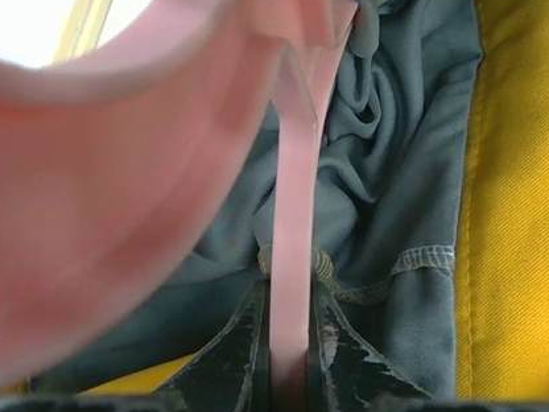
The estimated depth of the spot at (463, 128) from the camera is fifteen centimetres.
Along the camera's viewing axis, the spot at (393, 233) is fifteen centimetres out.
The vector from the spot at (537, 280) to the spot at (277, 71) has a length of eight centimetres.
When the spot at (327, 168) and the spot at (486, 386) are compared by camera distance, the farther is the spot at (327, 168).
Of the spot at (277, 71) and the spot at (380, 250), the camera is farther from the spot at (380, 250).
The distance from the spot at (380, 250) to the spot at (463, 128) is four centimetres.
The camera sees the spot at (537, 280) at a depth of thirteen centimetres.
Measured in 3D, the distance from the spot at (327, 168) to the spot at (486, 386) is seven centimetres.
